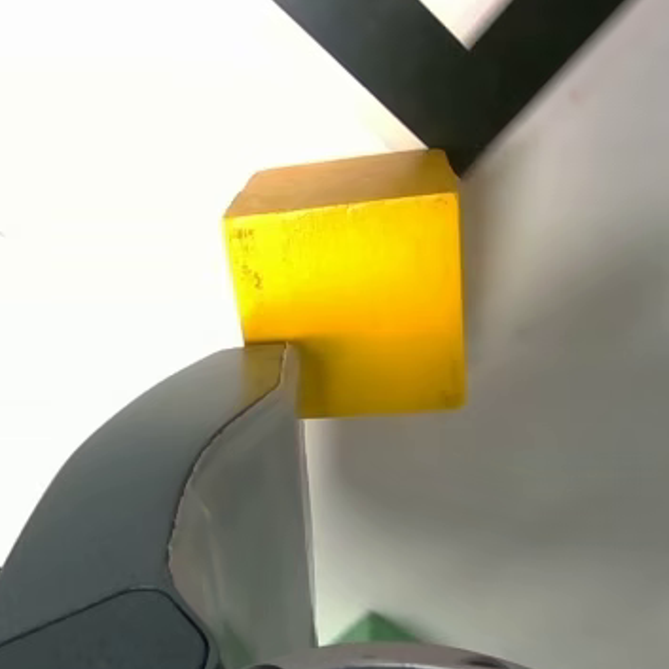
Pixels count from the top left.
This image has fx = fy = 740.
The yellow cube @ [345, 249] is roughly 0.04m across.
